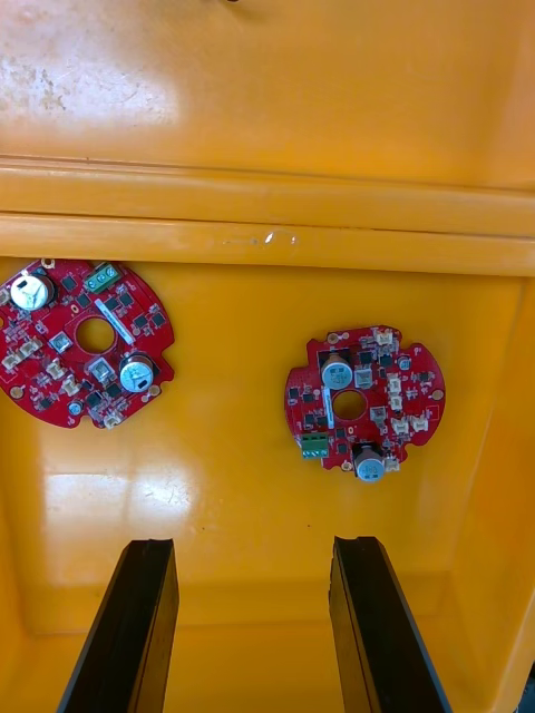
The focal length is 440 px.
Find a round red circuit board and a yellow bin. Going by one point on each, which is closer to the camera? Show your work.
Round red circuit board: at (398, 397), depth ≈ 24.4 cm
Yellow bin: at (262, 182), depth ≈ 15.6 cm
Compare the depths: 15.6 < 24.4
Closer to the camera: yellow bin
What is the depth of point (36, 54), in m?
0.189
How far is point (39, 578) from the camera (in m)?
0.286
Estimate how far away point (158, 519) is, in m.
0.277
